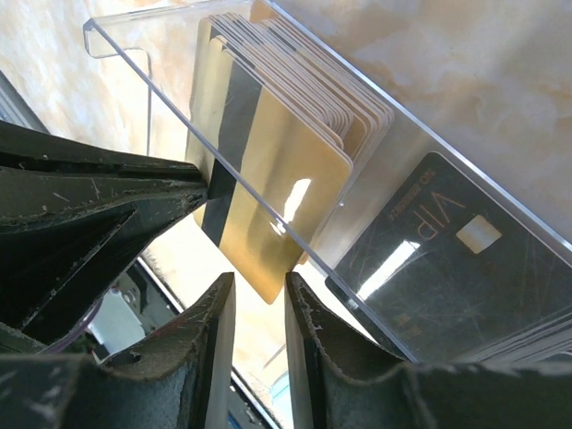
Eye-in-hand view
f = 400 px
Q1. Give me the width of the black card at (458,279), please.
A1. Roughly 2.1 inches.

